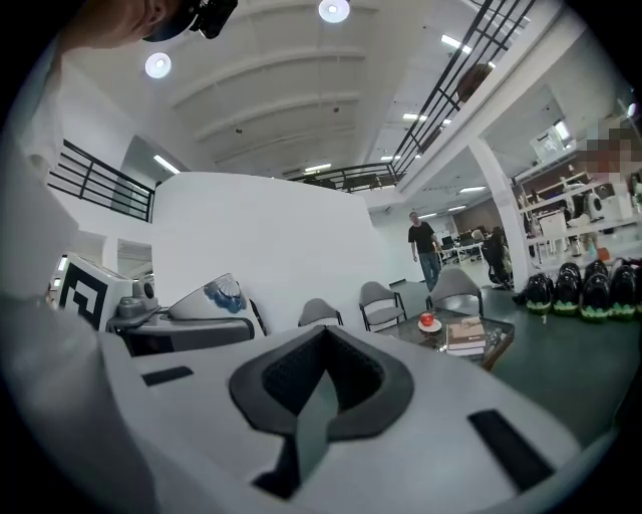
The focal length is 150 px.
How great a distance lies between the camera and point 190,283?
6.227ft

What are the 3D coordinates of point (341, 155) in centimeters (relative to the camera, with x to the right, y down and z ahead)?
(89.5, -461.0, 621.5)

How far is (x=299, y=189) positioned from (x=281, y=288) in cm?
145.2

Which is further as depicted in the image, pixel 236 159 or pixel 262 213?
pixel 236 159

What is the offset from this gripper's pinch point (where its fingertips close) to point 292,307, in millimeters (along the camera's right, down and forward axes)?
(-389, 649, 1835)

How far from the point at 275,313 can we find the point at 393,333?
61.17 inches

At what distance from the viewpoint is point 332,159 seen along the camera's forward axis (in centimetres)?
639.7

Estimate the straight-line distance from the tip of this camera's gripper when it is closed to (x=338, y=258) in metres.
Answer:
1.95

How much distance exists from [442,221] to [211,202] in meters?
7.88

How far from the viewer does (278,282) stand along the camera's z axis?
6.466 feet

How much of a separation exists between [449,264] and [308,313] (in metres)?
6.99

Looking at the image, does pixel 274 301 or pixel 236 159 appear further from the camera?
pixel 236 159

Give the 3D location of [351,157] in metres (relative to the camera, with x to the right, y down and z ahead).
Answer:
(1.360, -4.528, 6.223)

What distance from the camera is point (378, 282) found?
2020 millimetres

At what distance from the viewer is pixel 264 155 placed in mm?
5275

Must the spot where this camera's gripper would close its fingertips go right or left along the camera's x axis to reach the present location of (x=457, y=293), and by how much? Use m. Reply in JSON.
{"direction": "right", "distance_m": 1.347}

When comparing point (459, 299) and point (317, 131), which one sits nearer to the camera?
point (459, 299)

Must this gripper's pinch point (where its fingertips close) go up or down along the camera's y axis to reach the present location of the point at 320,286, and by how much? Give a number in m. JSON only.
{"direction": "down", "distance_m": 0.366}

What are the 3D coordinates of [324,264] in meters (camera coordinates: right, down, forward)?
(0.032, 0.126, 2.023)

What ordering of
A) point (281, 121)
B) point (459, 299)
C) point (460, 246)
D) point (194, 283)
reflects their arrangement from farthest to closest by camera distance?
point (460, 246) → point (281, 121) → point (194, 283) → point (459, 299)

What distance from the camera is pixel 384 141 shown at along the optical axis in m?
5.48

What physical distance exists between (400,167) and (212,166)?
6746 mm

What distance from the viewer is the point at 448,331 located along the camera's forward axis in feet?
1.80

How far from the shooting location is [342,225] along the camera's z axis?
82.47 inches

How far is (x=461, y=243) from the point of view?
4.56 metres

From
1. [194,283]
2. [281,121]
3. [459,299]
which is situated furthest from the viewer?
[281,121]

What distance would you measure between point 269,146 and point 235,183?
4148 mm
